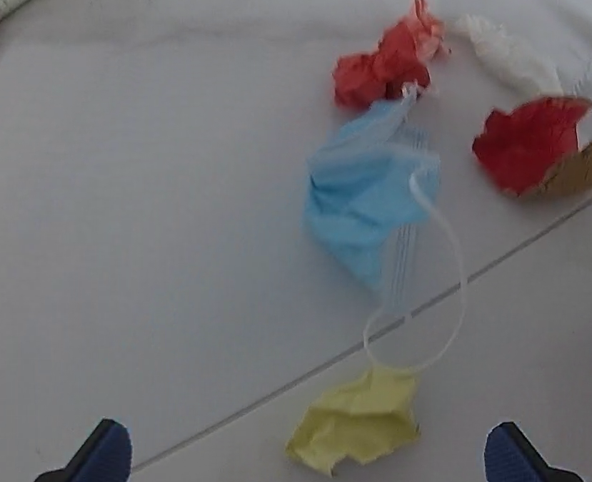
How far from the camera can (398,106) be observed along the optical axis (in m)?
0.236

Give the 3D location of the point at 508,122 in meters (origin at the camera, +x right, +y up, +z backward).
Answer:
(0.123, 0.074, -0.233)

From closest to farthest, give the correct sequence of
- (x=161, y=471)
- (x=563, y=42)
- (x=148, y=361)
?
(x=161, y=471), (x=148, y=361), (x=563, y=42)

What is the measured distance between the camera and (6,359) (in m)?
0.209

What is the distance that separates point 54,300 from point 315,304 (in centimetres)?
15.0

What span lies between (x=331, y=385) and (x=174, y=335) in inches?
3.30

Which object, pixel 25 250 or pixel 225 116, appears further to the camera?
pixel 225 116

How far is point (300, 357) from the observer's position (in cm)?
20.9

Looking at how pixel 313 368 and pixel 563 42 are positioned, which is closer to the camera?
pixel 313 368

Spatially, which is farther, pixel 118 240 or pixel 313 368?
pixel 118 240

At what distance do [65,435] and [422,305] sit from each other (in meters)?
0.201

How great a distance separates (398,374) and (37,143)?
296 mm

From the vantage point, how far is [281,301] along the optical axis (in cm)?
22.4

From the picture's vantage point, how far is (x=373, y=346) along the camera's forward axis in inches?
8.33

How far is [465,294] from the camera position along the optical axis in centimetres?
22.4

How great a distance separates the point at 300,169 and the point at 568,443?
0.724 feet

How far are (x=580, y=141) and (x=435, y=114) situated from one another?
12.0 cm

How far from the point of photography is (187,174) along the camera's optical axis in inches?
10.42

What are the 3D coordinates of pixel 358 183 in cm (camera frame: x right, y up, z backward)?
(3.1, 2.9, -21.8)

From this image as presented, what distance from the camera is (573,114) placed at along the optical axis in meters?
0.246

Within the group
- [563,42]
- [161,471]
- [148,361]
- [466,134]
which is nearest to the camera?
[161,471]

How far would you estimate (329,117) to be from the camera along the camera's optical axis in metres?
0.285

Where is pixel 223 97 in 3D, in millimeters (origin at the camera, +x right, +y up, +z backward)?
(-50, 102, -297)
